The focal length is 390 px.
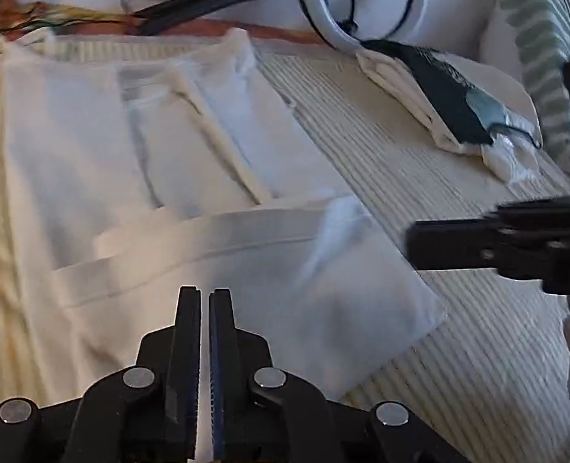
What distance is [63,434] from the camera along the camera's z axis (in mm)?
60

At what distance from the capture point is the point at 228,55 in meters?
0.336

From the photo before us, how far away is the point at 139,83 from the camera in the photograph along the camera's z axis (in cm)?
28.7

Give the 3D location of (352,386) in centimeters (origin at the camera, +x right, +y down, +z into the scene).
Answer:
(3.6, 7.6, 18.2)

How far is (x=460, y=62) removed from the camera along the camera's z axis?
525 mm

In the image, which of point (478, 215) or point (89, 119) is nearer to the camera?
point (89, 119)

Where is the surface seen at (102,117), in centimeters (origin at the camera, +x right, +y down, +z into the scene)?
(-12.1, -7.6, 23.6)

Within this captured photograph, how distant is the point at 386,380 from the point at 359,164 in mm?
186

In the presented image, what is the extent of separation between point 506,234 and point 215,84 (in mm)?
250

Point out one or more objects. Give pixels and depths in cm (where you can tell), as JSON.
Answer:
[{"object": "striped pillow", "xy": [540, 20]}, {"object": "white garment", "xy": [176, 161], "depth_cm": 23.7}]

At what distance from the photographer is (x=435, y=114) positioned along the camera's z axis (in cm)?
40.2

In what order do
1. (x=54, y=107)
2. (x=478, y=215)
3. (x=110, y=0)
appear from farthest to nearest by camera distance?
1. (x=110, y=0)
2. (x=478, y=215)
3. (x=54, y=107)

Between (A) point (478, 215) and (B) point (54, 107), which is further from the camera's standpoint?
(A) point (478, 215)

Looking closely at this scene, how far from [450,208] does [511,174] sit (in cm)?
16.0

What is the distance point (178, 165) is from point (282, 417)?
194 millimetres

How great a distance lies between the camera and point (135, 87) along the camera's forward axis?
27.8 centimetres

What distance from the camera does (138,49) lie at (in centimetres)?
33.9

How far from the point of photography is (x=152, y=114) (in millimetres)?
263
